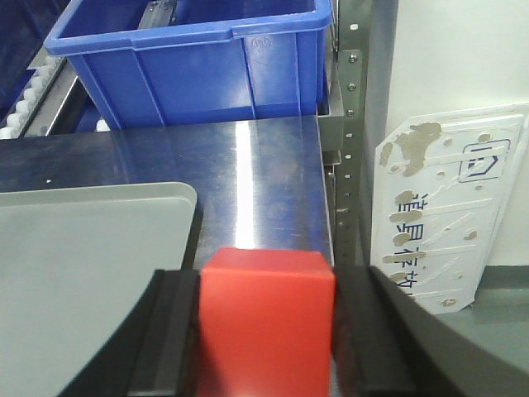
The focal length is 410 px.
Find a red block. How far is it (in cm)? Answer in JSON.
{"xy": [267, 301], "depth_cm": 9.9}
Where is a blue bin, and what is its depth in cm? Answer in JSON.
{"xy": [237, 59], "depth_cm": 50.9}
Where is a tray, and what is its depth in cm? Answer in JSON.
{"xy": [81, 248], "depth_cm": 42.6}
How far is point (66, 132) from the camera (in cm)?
66.4
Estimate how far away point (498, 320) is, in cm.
117.2
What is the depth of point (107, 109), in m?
0.565
